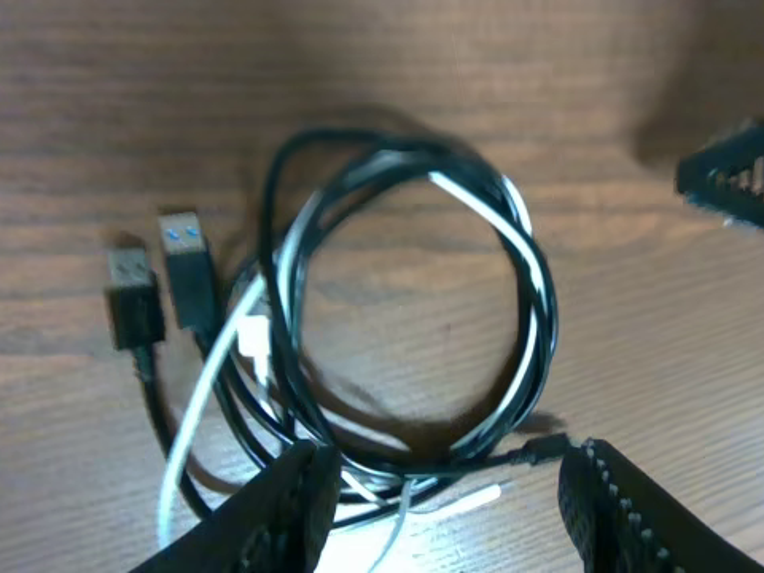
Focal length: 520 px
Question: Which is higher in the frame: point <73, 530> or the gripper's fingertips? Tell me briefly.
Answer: The gripper's fingertips are higher in the frame.

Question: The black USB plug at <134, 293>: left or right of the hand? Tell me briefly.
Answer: The black USB plug at <134, 293>? left.

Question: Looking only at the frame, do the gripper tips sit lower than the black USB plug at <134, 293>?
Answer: Yes.

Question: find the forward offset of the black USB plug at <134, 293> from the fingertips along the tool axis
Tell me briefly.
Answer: The black USB plug at <134, 293> is 8.7 centimeters ahead.

